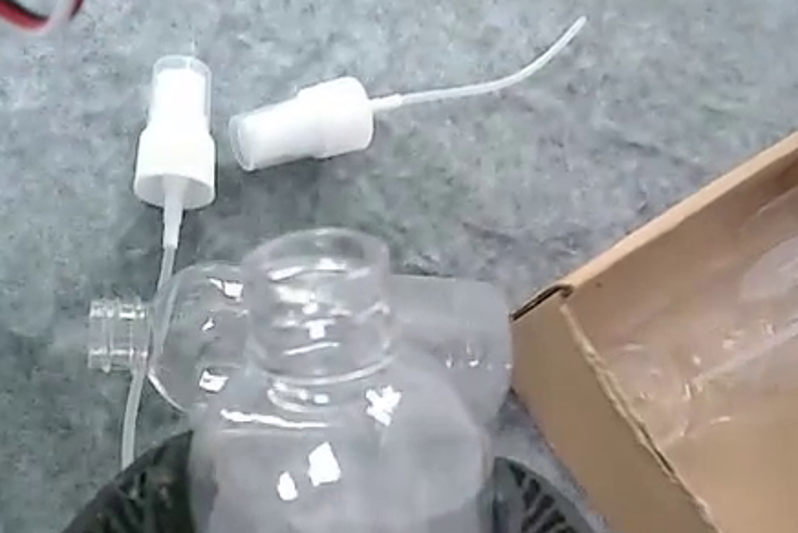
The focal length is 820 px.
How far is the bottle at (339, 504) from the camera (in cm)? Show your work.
True size ≈ 4.2 cm
Endpoints: (196, 510), (485, 499)
Size in pixels = sqrt((485 - 196)^2 + (510 - 499)^2) = 289 px
Distance = focal length * true size / size in pixels = 820 * 4.2 / 289 = 11.9 cm
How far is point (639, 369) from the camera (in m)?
0.292
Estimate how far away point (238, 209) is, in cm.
26.3
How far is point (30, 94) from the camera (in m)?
0.258
